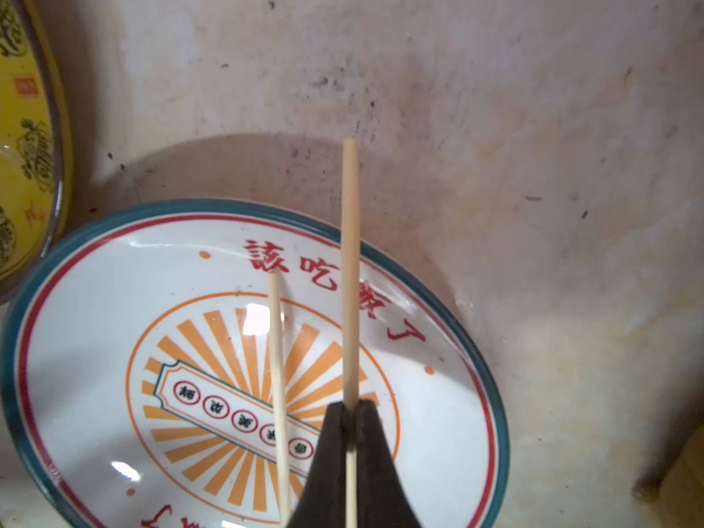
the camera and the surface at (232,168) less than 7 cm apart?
nope

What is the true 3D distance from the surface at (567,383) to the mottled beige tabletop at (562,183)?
Roughly 0.080 m.

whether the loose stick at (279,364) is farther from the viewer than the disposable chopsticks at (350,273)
yep

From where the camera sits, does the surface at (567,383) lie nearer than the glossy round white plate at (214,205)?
nope

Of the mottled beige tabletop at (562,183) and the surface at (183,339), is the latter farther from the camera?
yep

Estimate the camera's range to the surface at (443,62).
The surface at (443,62) sits about 0.094 m away.

